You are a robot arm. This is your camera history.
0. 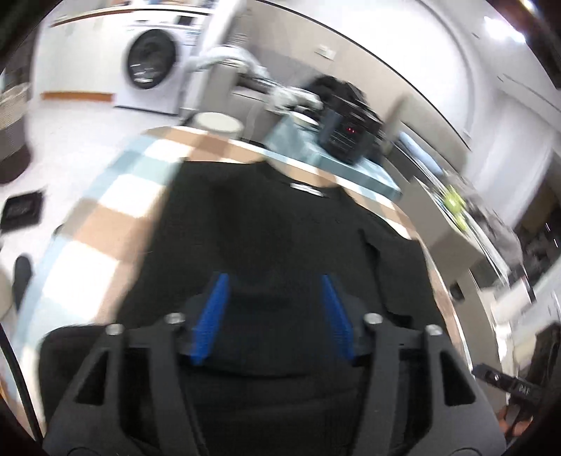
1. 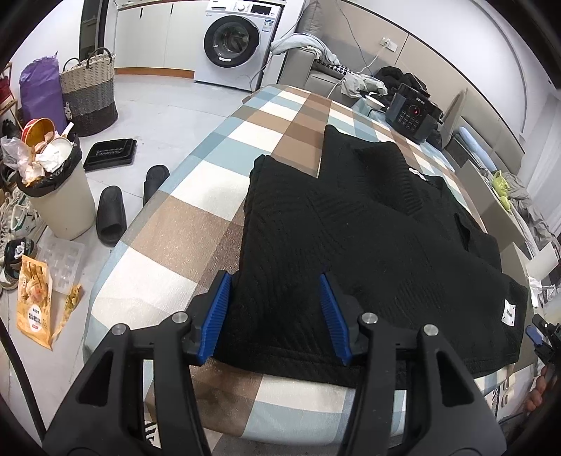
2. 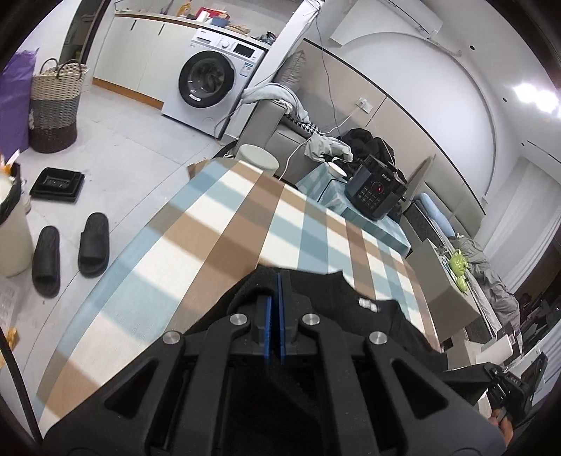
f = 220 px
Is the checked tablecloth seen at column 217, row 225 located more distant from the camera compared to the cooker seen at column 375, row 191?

No

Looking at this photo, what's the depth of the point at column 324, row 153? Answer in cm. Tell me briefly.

155 centimetres.

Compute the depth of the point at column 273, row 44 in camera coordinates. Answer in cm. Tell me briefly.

141 centimetres from the camera.

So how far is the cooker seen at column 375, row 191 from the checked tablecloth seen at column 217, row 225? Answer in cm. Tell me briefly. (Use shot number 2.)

About 92 centimetres, straight-line.

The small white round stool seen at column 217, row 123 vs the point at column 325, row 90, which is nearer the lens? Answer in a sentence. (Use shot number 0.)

It looks like the small white round stool seen at column 217, row 123 is nearer.

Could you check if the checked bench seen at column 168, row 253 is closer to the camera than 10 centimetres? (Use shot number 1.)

No

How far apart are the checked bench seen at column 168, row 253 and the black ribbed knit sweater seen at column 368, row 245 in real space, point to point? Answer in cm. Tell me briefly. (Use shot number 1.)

Straight line: 19 centimetres.

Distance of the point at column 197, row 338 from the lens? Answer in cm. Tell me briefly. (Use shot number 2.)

About 7 centimetres from the camera.

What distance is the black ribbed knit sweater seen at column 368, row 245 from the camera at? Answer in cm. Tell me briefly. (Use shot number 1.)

Roughly 20 centimetres.

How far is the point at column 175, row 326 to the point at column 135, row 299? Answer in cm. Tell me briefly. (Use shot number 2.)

Approximately 6 centimetres.

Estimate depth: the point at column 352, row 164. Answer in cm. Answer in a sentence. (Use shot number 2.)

I'd say 149 centimetres.

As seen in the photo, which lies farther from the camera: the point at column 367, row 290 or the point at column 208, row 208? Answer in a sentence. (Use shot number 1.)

The farther one is the point at column 208, row 208.

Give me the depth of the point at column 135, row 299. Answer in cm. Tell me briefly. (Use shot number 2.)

Depth: 20 centimetres.

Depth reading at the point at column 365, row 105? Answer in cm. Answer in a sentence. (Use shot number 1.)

The point at column 365, row 105 sits about 125 centimetres away.

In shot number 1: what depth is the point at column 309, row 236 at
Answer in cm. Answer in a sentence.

It's roughly 18 centimetres from the lens.

